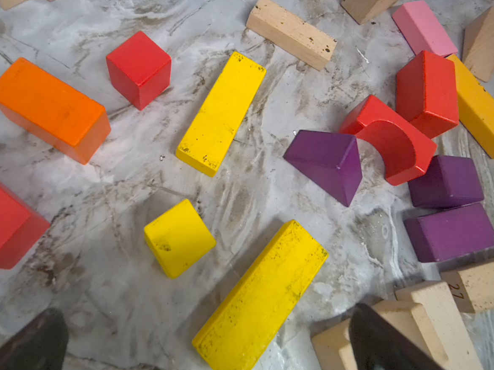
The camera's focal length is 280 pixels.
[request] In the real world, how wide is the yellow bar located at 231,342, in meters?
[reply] 0.031m
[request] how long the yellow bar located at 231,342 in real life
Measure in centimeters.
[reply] 8.6cm
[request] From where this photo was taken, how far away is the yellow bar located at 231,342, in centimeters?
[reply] 14.5cm
